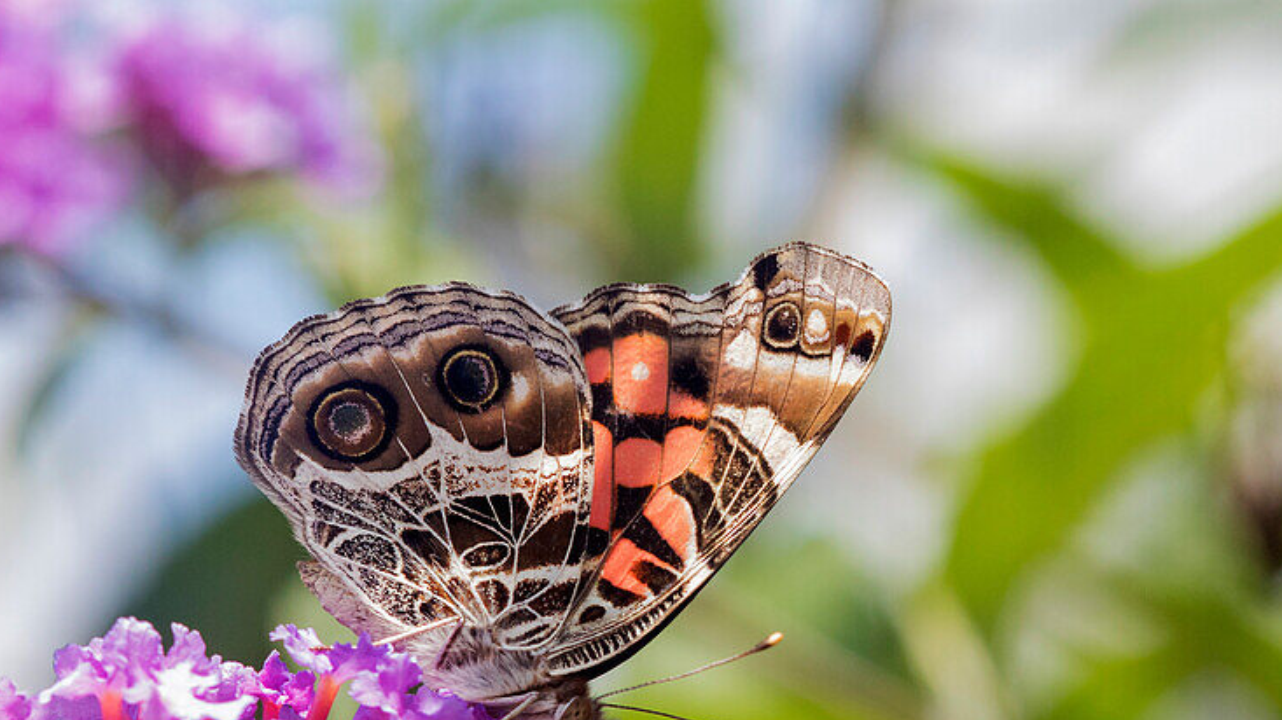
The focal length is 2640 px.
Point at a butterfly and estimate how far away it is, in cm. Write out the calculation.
Pixel: (548, 462)
Edge pixels: (299, 537), (882, 346)
Size in the image = sqrt((882 - 299)**2 + (537 - 346)**2) = 613 px
Real size ~ 4.2 cm
Depth = focal length * real size / size in the image = 2640 * 4.2 / 613 = 18.1 cm
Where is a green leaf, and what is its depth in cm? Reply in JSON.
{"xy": [1120, 355], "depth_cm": 21.6}
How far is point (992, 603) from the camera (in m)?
0.24
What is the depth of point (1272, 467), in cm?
22.3
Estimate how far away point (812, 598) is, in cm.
25.8
